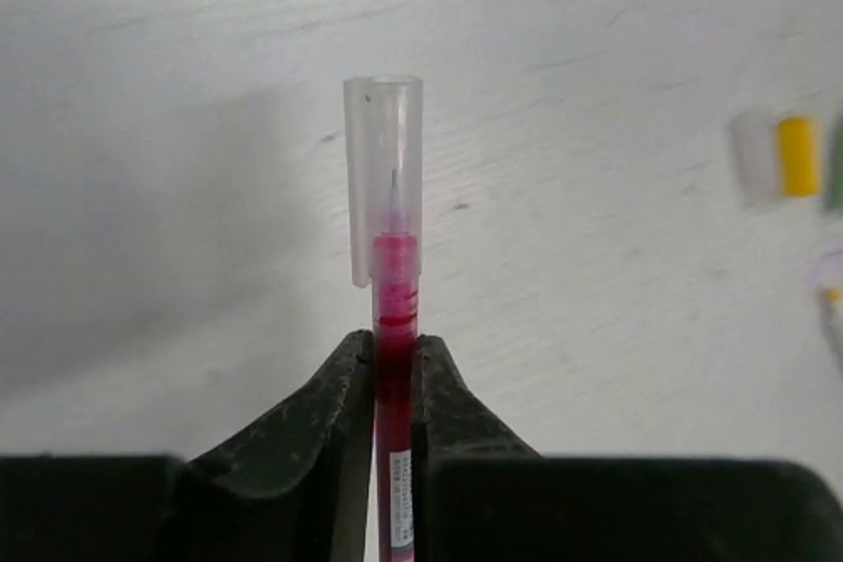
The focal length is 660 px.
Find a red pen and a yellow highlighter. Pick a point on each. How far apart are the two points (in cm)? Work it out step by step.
Red pen: pixel (382, 103), depth ≈ 12.2 cm
Yellow highlighter: pixel (795, 131), depth ≈ 24.7 cm
Offset in the image plane ≈ 15.1 cm
Depth offset = 24.7 − 12.2 = 12.5 cm
Distance = √(offset in the image plane² + depth offset²) = √(15.1² + 12.5²) = 19.6 cm
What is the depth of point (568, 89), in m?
0.207
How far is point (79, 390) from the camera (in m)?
0.174
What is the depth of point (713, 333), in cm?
27.5
